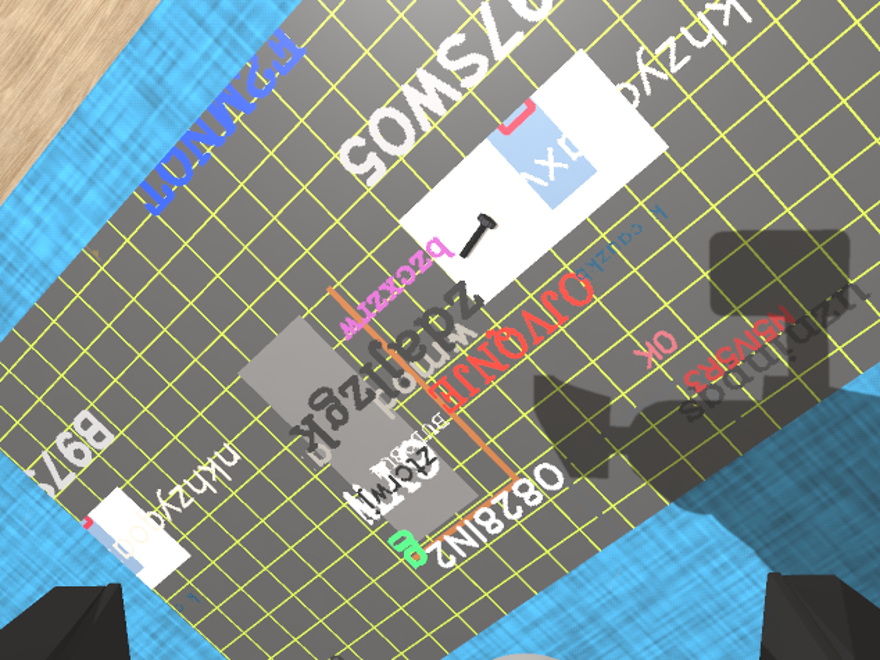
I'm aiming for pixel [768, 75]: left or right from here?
Right.
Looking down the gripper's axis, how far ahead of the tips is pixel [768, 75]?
26.6 centimeters.
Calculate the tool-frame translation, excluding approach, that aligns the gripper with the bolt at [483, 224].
Right 2.1 centimeters and up 1.1 centimeters.
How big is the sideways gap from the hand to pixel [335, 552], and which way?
Left 6.1 centimeters.
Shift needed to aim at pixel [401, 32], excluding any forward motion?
Left 1.8 centimeters and up 9.9 centimeters.
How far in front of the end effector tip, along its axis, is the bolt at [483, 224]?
28.2 centimeters.
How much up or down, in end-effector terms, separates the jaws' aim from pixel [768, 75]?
Up 7.9 centimeters.
